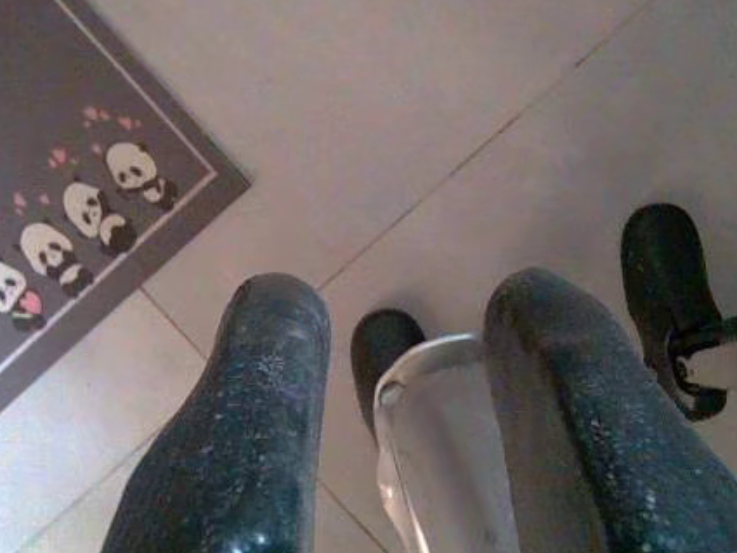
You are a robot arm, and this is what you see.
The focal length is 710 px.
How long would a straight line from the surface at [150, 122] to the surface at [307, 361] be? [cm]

54.2

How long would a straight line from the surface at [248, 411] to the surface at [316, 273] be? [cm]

53.5

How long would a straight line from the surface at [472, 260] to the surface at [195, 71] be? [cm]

28.5

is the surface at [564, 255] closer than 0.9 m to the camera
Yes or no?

yes

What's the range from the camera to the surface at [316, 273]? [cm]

59.9

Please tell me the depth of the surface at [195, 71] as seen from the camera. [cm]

57.2

